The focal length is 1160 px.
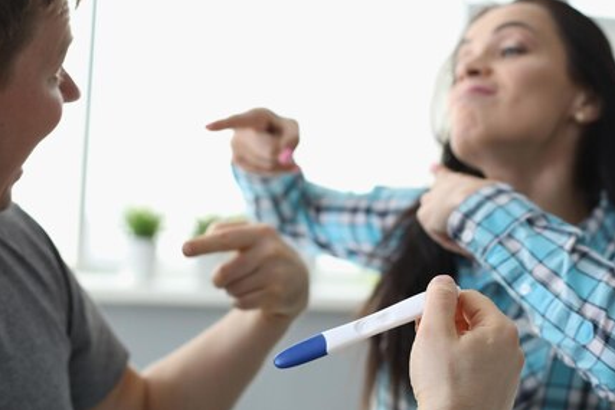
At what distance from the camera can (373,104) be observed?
308cm

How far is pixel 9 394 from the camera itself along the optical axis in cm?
113

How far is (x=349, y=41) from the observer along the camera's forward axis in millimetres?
3045

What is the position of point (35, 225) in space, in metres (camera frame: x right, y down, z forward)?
(-0.31, 0.02, 1.33)

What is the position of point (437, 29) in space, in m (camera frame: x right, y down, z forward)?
(0.35, -0.47, 3.11)

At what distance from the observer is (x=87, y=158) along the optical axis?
2.86 m

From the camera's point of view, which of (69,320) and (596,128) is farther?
(596,128)

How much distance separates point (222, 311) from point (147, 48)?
0.69 meters

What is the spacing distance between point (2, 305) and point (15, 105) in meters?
0.24

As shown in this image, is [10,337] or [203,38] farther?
[203,38]

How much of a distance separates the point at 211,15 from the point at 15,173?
1928mm

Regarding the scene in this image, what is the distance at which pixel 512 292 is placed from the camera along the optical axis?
4.15 ft

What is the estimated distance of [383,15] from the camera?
10.0ft

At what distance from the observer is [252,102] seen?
2975 mm

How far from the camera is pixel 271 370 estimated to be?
2815 millimetres

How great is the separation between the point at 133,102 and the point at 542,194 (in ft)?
5.21

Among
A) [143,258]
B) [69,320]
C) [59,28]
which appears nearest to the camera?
[59,28]

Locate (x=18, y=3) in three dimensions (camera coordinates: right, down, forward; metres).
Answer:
(-0.25, -0.17, 1.00)

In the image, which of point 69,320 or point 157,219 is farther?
point 157,219

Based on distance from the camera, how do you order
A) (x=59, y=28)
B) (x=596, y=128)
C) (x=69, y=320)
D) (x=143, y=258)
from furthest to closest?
(x=143, y=258)
(x=596, y=128)
(x=69, y=320)
(x=59, y=28)

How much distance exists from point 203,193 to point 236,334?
63.4 inches

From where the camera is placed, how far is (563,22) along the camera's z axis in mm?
1521

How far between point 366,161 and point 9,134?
2.08 metres
